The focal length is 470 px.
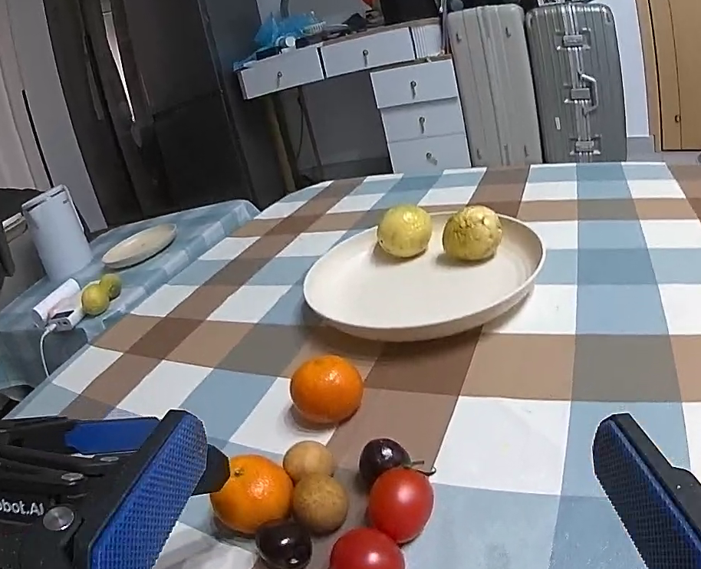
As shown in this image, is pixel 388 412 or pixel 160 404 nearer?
pixel 388 412

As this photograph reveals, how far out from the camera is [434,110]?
1841 millimetres

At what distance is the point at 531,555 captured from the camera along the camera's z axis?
0.543 ft

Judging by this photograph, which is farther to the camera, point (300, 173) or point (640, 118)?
point (300, 173)

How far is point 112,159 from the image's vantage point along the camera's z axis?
265.7 centimetres

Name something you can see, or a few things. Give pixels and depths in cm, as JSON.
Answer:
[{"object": "side table", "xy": [162, 264], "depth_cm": 91.8}, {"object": "lone orange", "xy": [326, 389], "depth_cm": 26.1}, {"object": "cream plate", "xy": [378, 307], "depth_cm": 37.7}]

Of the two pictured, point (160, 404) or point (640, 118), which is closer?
point (160, 404)

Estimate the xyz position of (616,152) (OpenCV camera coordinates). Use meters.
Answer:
(1.057, -0.538, 1.624)

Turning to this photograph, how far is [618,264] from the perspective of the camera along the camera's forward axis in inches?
13.61

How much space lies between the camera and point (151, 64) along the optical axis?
2.15 m

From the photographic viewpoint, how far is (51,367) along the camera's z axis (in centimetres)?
80.2

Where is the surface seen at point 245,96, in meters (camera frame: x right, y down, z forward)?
(-0.533, -0.918, 2.147)

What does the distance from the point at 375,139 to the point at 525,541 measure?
245.1 centimetres

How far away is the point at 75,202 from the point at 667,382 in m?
3.60

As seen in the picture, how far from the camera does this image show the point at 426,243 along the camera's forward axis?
43.1 cm

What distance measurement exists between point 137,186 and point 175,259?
2.08 metres

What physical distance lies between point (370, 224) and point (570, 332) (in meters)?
0.32

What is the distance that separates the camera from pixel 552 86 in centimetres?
159.4
